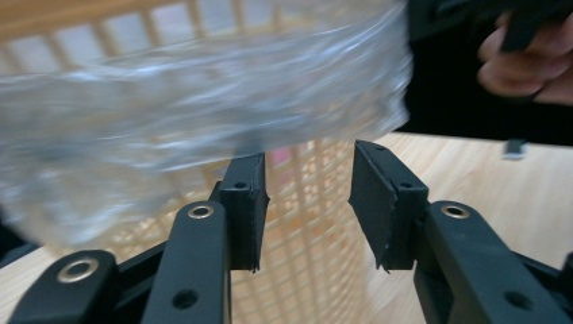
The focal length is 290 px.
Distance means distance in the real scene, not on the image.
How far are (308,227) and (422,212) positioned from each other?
8.4 cm

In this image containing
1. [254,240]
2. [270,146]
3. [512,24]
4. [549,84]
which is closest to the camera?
[254,240]

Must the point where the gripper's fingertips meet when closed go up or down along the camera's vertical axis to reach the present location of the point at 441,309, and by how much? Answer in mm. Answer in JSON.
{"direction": "down", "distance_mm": 25}

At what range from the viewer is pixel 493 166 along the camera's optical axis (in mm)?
398

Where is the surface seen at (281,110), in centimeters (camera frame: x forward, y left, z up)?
(10.5, 0.1, 1.8)

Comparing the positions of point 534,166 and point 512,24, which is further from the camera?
point 534,166

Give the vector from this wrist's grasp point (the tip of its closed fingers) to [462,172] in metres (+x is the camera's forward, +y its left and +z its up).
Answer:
(0.289, -0.235, -0.008)

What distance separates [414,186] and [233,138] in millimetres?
59

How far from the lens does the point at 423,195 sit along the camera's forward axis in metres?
0.075

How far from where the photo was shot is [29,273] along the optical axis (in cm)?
39.3

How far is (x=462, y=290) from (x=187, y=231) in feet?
0.183

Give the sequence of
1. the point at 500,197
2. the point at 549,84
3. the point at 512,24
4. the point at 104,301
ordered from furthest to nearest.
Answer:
the point at 500,197 > the point at 549,84 > the point at 512,24 > the point at 104,301

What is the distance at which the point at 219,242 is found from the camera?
0.203 feet

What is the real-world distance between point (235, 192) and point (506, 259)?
60 mm

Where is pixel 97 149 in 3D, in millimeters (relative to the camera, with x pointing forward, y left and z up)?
(94, 60, 4)

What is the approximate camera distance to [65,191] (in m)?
0.095

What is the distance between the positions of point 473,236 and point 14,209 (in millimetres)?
129

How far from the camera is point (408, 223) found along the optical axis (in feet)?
0.253

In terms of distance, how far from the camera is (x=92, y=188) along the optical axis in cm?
9.6

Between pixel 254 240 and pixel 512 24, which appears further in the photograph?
pixel 512 24

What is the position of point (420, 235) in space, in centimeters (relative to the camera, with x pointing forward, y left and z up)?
(7.4, -3.4, -1.9)

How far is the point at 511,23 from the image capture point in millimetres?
138

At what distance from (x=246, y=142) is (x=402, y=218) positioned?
55 millimetres

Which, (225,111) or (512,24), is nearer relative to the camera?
(225,111)

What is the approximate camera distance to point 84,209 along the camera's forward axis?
96 mm

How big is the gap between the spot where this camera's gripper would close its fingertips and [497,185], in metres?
0.356

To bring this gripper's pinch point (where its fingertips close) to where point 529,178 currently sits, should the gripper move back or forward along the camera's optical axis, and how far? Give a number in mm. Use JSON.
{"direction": "forward", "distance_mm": 247}
